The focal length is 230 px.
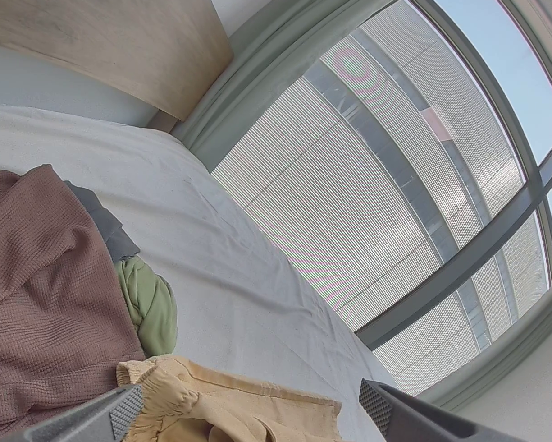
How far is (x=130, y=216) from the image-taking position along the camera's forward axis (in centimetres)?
35.5

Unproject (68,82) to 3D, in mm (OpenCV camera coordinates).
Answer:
(-473, -365, 403)

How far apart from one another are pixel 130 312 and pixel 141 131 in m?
0.737

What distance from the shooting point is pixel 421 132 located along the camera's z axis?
45.01 inches

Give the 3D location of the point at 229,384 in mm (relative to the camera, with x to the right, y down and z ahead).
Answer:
(-57, 210, 252)

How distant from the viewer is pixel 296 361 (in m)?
0.451

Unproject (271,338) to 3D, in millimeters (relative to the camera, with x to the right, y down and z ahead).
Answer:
(-5, 238, 442)

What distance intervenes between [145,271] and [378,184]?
120.7cm

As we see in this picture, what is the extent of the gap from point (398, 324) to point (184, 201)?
135.3 centimetres

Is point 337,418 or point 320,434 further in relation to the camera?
point 337,418

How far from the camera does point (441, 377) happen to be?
1.305 m

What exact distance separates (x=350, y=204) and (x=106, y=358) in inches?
47.82

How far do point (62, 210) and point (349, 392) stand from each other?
76.0 cm

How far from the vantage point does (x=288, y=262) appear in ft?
3.567

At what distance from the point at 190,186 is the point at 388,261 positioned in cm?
111.8

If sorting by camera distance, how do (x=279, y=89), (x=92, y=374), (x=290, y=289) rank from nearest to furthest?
(x=92, y=374)
(x=290, y=289)
(x=279, y=89)

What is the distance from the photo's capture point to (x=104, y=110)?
0.588 m

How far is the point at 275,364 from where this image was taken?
0.383 meters

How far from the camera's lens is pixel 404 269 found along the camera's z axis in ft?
4.222

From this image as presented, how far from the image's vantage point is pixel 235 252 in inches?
24.50

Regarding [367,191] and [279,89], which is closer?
[279,89]

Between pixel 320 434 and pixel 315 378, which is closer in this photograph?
pixel 320 434

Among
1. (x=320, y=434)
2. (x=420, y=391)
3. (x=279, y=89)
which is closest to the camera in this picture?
(x=320, y=434)
